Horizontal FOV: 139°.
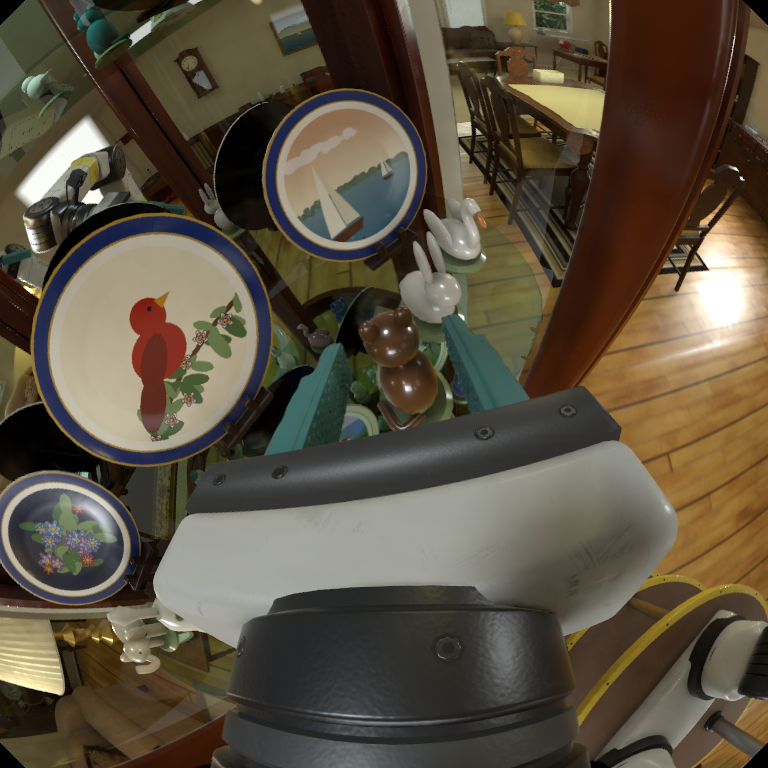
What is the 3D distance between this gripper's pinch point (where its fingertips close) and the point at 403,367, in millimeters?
17

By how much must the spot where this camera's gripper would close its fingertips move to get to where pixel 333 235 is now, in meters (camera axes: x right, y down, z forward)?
(-0.054, -0.117, 0.086)

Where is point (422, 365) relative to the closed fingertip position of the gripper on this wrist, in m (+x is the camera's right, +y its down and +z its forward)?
(0.015, 0.011, -0.008)

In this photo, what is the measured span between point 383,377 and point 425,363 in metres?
0.026

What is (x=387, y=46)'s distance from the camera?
0.618ft

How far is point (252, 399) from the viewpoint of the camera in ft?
0.835

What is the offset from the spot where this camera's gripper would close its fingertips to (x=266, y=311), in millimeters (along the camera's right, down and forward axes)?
(-102, -38, 56)

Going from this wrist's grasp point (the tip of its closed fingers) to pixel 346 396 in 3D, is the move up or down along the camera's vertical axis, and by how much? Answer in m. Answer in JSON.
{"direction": "down", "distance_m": 0.028}

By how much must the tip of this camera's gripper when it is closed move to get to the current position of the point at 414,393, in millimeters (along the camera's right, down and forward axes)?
(10, 26, -7)

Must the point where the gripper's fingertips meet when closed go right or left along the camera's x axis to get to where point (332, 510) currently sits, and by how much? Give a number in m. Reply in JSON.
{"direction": "left", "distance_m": 0.017}

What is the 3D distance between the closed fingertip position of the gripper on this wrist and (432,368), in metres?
0.025

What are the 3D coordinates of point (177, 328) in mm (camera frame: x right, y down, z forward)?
(-155, -42, 201)

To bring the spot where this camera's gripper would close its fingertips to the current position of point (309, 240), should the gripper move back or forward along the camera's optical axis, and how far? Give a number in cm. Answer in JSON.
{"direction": "forward", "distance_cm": 7.2}

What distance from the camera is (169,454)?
223 mm

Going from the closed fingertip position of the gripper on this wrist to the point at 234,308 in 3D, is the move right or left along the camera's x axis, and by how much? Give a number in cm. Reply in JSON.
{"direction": "left", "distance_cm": 12.4}

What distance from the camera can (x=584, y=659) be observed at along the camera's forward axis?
43.1cm

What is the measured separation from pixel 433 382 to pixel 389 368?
2.8 centimetres

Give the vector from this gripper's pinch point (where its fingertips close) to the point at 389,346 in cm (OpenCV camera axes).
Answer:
(-0.4, 0.3, -2.9)

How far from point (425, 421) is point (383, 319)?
0.285 ft

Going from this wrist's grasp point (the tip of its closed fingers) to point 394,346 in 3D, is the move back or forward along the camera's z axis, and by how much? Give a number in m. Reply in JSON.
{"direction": "back", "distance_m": 0.029}
